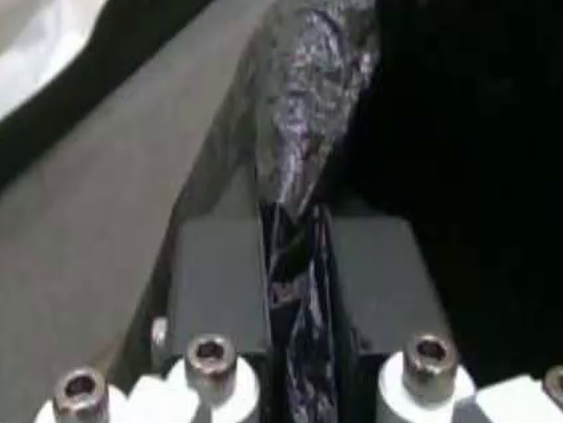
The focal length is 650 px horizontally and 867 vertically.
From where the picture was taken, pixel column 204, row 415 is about 0.09 metres away.
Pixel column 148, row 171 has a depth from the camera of 0.52 metres.
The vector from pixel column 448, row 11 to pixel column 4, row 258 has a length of 0.35 metres.
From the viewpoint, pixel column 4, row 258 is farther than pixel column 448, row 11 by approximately 0.25 metres.
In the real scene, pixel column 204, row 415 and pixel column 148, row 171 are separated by 0.44 metres, point to point.
